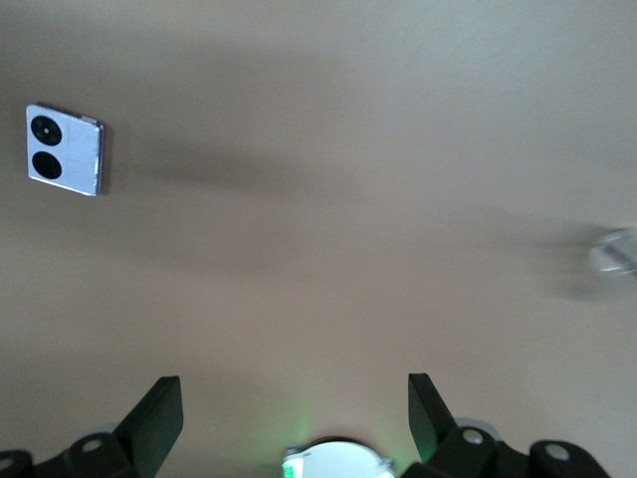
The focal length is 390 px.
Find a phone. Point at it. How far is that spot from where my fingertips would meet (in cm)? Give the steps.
Where the fingertips would meet: at (295, 380), depth ~ 16.4 cm
Phone: at (65, 139), depth ~ 40.9 cm
Ahead = object depth - fingertip depth = 40.9 - 16.4 = 24.5 cm
Right of the fingertips ~ -26.3 cm
Down from the fingertips ~ -16.8 cm
Distance = sqrt(ahead**2 + right**2 + down**2) = sqrt(24.5**2 + (-26.3)**2 + (-16.8)**2) = 39.7 cm
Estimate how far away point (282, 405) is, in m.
0.614
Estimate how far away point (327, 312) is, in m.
0.520
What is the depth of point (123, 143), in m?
0.423
